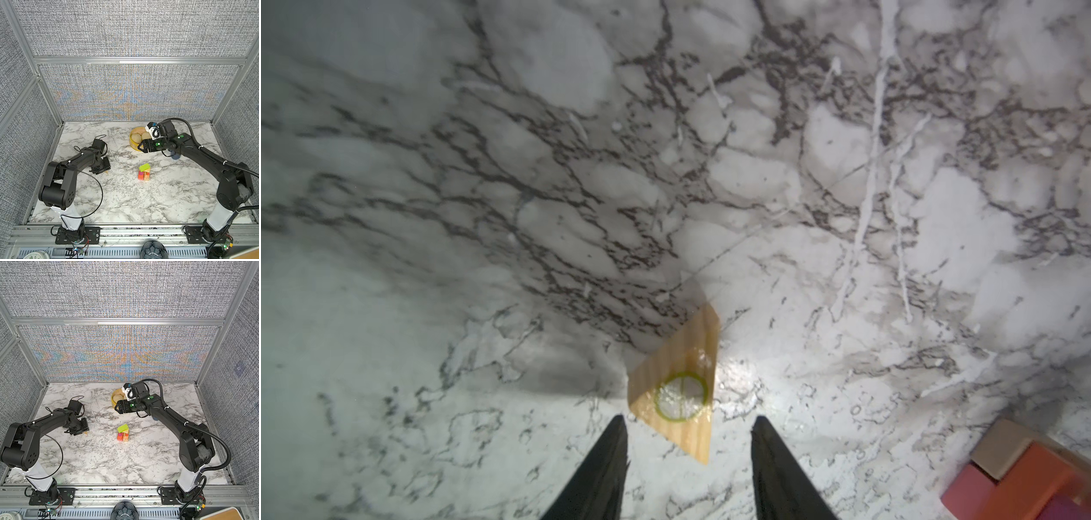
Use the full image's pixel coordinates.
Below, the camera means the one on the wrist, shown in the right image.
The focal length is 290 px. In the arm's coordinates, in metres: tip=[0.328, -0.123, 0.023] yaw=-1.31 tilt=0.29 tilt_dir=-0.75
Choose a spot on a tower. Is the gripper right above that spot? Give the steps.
Tower: at (1024, 477)
Going straight down, the gripper lands at: (681, 420)
Gap right in the image ≈ 0.187 m
Gap up in the image ≈ -0.071 m
Image right, in the arm's axes = (cos(yaw), sin(yaw)) = (cos(-1.31), sin(-1.31)) = (0.258, -0.966)
Image up, in the arm's axes = (-sin(yaw), cos(yaw)) = (0.966, 0.258)
Move = gap right × image right + gap up × image up = 0.187 × (0.258, -0.966) + (-0.071) × (0.966, 0.258) = (-0.020, -0.199) m
Goal = tip + move = (0.328, -0.123) + (-0.020, -0.199) = (0.308, -0.322) m
Distance to move = √((-0.020)² + (-0.199)²) = 0.200 m
Lined up (within 0.02 m)? 0.200 ≥ 0.02, so no
